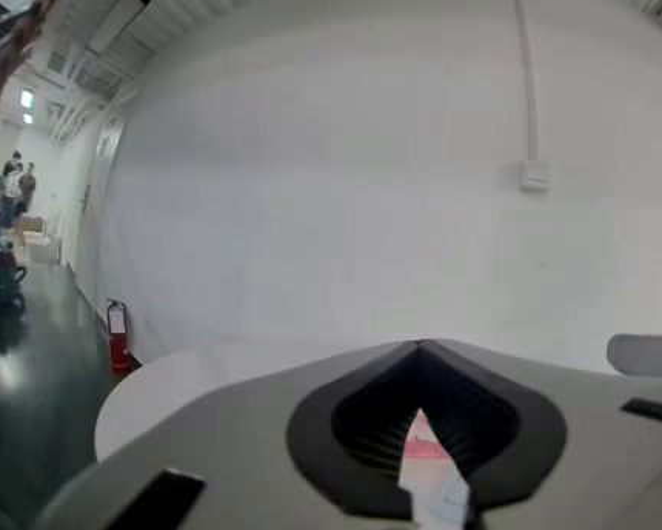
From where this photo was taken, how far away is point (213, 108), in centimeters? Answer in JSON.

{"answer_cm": 104.3}

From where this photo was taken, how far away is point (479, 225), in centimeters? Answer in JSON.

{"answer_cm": 55.8}

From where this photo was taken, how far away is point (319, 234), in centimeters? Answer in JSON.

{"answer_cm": 76.4}

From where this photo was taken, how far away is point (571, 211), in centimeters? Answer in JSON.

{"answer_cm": 42.7}

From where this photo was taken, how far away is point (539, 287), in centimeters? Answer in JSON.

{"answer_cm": 48.4}

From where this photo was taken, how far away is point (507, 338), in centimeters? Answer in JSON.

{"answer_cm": 52.6}

